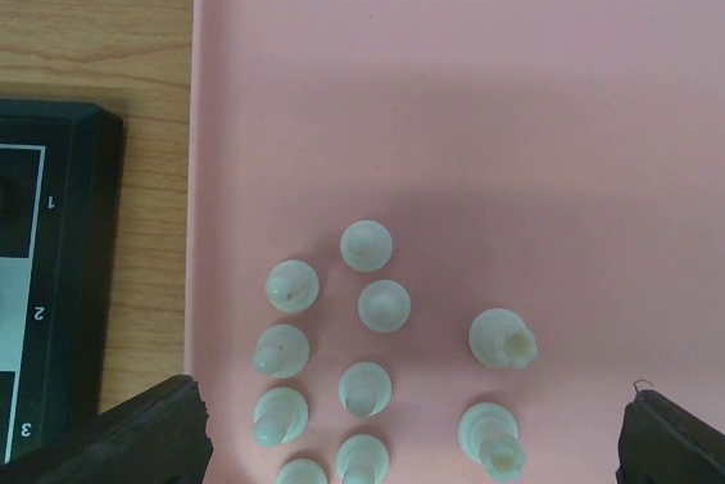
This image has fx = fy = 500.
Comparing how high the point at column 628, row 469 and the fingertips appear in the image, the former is lower.
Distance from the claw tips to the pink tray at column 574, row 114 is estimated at 11.3 centimeters.
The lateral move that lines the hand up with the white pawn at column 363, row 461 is 1.5 centimeters to the left.
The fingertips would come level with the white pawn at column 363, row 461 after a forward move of 2.9 centimeters.
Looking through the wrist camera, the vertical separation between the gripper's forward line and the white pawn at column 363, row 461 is 4.8 centimeters down.
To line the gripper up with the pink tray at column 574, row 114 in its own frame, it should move 5.0 centimeters to the right and 3.7 centimeters up.
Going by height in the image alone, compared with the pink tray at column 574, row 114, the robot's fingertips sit lower.
